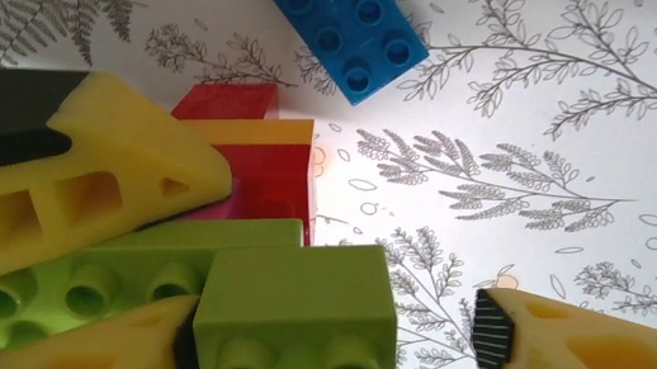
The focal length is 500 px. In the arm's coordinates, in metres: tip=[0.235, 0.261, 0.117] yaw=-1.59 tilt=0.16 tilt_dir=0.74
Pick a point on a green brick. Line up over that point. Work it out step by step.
Green brick: at (296, 329)
Where the gripper would land: (343, 313)
Error right in the image ~ -0.005 m
Error up in the image ~ 0.011 m, ignoring height (the point only appears below the landing spot because of the viewpoint)
Image right, in the arm's axes = (cos(yaw), sin(yaw)) = (cos(-1.59), sin(-1.59)) = (-0.019, -1.000)
Image up, in the arm's axes = (-sin(yaw), cos(yaw)) = (1.000, -0.019)
Move = error right * image right + error up * image up = -0.005 * (-0.019, -1.000) + 0.011 * (1.000, -0.019) = (0.011, 0.005) m
Goal = tip + move = (0.235, 0.261) + (0.011, 0.005) = (0.246, 0.266) m
Length of the move = sqrt(0.011**2 + 0.005**2) = 0.012 m
Lined up before the move (within 0.02 m)? 0.012 < 0.02, so yes
